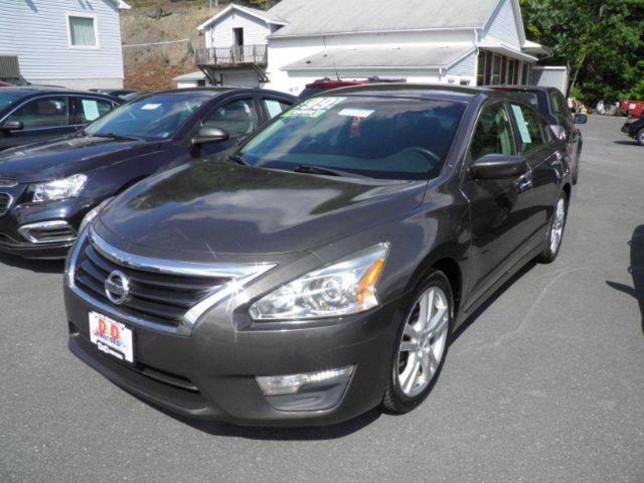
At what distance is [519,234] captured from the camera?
4.24 m

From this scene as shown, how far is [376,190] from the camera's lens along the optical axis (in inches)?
123

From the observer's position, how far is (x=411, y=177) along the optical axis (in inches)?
132

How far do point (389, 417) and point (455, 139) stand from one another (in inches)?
65.9

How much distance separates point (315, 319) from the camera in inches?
94.0

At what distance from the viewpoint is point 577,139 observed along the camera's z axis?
10211mm

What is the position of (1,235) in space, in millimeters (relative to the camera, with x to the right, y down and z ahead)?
(-2629, -46, 4855)

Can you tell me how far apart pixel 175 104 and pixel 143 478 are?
14.5 ft

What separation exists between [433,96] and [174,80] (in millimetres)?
45554

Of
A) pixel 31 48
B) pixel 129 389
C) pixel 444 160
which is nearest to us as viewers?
pixel 129 389

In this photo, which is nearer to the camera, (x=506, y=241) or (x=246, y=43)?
(x=506, y=241)

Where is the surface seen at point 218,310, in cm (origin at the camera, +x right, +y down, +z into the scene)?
(-41, 27, 237)

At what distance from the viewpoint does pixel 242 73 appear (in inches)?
1575

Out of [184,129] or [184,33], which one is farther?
[184,33]

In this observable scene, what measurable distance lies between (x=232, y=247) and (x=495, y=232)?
1.90 meters

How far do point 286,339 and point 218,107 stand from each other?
13.9 ft

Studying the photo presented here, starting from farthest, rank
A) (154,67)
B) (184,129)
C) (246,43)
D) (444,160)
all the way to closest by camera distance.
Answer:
(154,67) > (246,43) > (184,129) > (444,160)

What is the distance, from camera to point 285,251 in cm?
250

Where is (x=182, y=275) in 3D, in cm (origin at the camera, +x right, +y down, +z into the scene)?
(-57, 14, 245)

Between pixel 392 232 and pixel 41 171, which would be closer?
pixel 392 232

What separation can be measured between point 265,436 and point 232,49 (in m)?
39.1

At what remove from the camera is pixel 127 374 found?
8.75 feet

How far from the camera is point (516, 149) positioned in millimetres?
4418
